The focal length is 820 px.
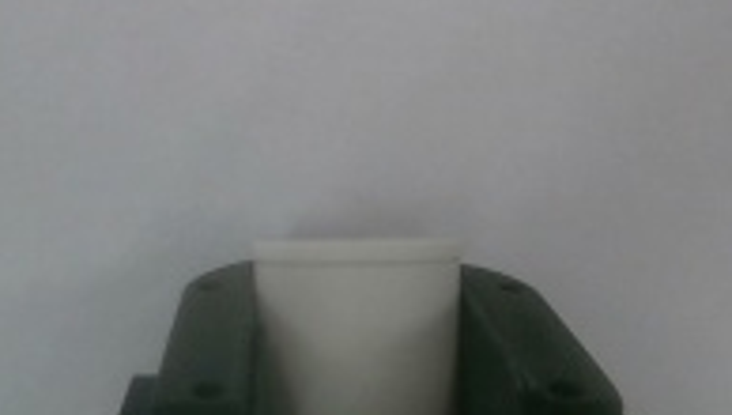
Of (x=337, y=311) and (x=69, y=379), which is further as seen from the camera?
(x=69, y=379)

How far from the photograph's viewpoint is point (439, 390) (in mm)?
84

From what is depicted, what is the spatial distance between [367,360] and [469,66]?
0.06 metres

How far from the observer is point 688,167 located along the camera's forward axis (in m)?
0.13

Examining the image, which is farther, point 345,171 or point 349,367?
point 345,171

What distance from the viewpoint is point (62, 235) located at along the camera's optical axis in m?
0.11

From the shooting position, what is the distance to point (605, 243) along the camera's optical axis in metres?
0.12

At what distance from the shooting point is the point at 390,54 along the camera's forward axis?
0.12 metres

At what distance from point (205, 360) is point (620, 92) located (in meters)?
0.08

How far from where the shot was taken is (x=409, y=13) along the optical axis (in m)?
0.12

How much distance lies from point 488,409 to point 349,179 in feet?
0.16

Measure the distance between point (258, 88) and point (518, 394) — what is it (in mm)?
62

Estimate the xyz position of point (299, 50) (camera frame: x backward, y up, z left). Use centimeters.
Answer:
(-11.5, 2.1, 0.9)

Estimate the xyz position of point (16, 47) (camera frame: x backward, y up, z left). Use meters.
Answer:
(-0.108, 0.022, 0.047)

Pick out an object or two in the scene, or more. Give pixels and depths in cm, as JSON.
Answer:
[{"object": "white tube", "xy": [356, 398], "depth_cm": 8.0}]

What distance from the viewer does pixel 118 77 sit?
11.0cm

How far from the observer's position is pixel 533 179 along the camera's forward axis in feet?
0.40

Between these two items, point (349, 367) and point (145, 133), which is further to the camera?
point (145, 133)
